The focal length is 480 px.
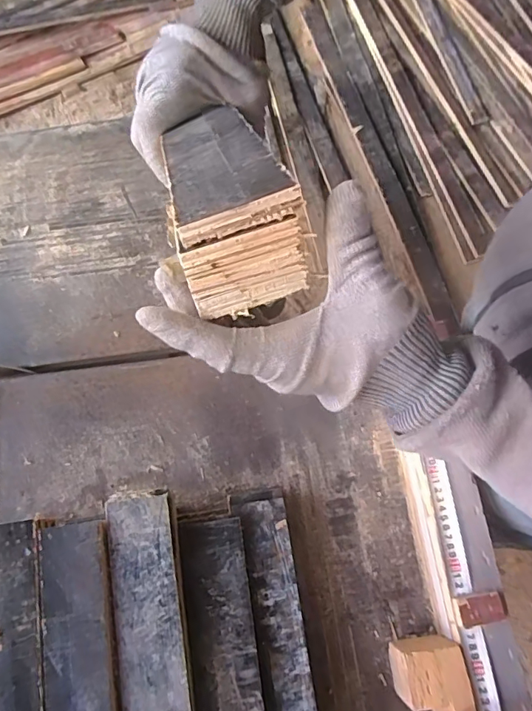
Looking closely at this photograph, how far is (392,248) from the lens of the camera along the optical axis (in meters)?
1.571

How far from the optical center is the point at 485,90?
182.2cm

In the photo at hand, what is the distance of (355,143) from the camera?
1711 mm

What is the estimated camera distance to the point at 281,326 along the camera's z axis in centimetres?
27.8

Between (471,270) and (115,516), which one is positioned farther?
(471,270)

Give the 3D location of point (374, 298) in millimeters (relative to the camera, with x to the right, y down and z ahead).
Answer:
(56, -29, 264)

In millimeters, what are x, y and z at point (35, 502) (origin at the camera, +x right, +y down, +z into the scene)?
(-286, 183, 556)

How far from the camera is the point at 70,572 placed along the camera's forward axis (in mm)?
437

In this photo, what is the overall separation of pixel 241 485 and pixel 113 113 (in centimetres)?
165.8

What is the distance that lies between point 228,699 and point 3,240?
65.4 centimetres

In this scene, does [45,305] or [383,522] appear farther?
[45,305]

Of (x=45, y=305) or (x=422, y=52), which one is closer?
(x=45, y=305)

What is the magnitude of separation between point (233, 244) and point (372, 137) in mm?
1645

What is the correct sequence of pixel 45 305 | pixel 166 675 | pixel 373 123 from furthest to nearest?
pixel 373 123, pixel 45 305, pixel 166 675

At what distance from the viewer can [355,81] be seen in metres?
1.819

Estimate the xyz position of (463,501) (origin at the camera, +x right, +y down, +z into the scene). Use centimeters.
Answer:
(21.5, 16.4, 53.7)

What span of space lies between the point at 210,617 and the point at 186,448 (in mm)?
201

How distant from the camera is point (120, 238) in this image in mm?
694

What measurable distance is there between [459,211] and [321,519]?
1303mm

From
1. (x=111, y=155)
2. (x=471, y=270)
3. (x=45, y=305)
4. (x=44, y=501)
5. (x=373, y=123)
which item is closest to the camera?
(x=44, y=501)

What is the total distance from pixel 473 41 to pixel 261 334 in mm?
2074

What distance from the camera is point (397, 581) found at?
56.1 centimetres

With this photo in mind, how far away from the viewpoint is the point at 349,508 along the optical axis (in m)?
0.587
